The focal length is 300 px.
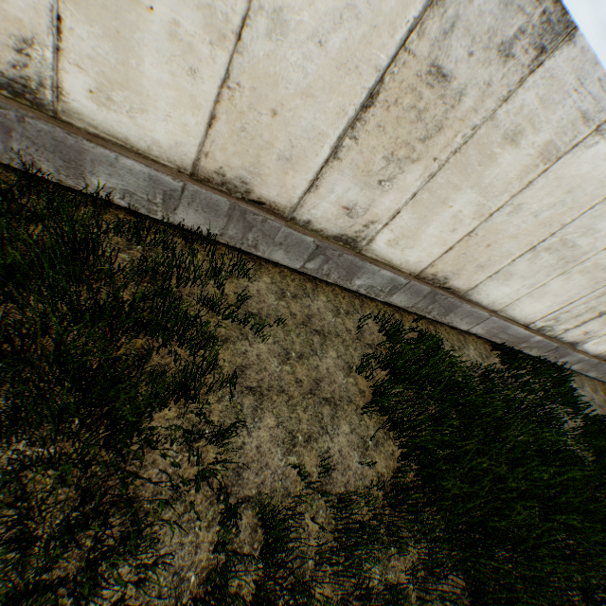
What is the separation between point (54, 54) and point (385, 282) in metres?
4.61

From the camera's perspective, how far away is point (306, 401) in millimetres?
3545

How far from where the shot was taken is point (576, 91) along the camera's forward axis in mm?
3051

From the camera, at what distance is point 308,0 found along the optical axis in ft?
7.74

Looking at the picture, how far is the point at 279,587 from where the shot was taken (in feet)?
7.75

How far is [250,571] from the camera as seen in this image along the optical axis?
2355 millimetres

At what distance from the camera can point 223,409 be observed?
297cm

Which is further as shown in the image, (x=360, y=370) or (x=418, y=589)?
(x=360, y=370)

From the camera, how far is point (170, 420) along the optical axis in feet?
8.73

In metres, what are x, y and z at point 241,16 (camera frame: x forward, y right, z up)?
(2.40, -0.48, 2.27)

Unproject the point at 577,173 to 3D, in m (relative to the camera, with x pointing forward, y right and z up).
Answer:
(3.80, 3.44, 1.62)

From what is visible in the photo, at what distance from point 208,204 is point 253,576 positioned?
3612mm

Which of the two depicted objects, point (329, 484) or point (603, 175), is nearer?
point (329, 484)

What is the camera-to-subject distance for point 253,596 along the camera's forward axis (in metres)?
2.25

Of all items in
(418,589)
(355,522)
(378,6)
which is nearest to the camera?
(378,6)

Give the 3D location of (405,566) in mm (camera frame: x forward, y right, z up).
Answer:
(2895, 981, -2519)

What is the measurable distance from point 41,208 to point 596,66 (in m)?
5.46

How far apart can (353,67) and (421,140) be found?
3.52 feet

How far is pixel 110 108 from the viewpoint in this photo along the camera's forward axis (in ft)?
9.18

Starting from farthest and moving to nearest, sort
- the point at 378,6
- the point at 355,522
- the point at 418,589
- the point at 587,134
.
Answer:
the point at 587,134 > the point at 418,589 > the point at 355,522 > the point at 378,6

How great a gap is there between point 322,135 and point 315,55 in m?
0.67

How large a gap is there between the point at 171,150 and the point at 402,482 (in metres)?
4.35

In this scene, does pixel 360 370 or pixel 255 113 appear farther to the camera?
pixel 360 370
